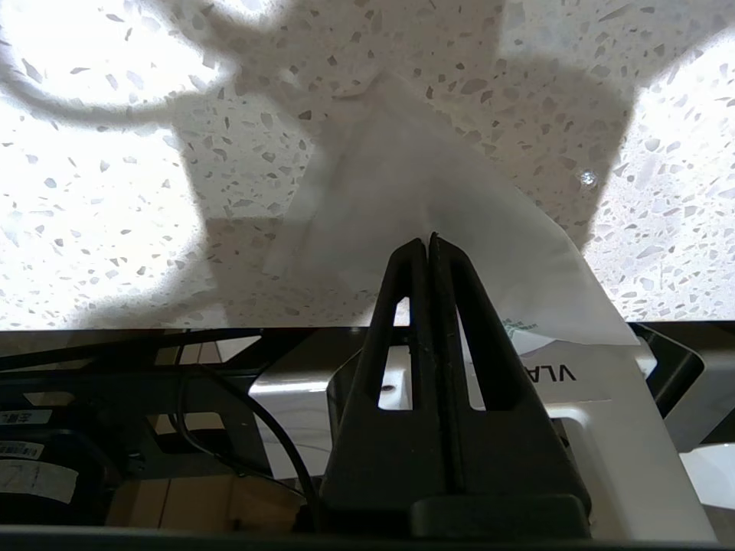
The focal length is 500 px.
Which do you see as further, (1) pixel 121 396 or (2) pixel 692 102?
(1) pixel 121 396

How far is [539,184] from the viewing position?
0.471ft

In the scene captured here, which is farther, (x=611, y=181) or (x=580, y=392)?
(x=580, y=392)

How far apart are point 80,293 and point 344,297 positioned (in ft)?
0.280

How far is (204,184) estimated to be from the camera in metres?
0.137

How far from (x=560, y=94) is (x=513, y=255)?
48 mm

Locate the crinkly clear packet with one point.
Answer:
(425, 192)

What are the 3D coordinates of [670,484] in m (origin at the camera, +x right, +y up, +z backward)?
(0.171, -0.118, -0.271)

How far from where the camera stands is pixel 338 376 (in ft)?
1.084

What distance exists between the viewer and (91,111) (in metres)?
0.121

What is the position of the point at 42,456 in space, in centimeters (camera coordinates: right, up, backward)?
(-21.1, -11.8, -32.9)

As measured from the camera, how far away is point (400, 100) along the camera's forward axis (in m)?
0.123

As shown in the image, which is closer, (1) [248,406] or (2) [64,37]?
(2) [64,37]

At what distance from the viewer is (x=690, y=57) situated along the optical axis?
0.119 metres

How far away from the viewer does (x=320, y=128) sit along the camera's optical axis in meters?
0.128

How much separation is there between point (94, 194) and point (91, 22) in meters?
0.046

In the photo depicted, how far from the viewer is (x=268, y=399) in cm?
33.3
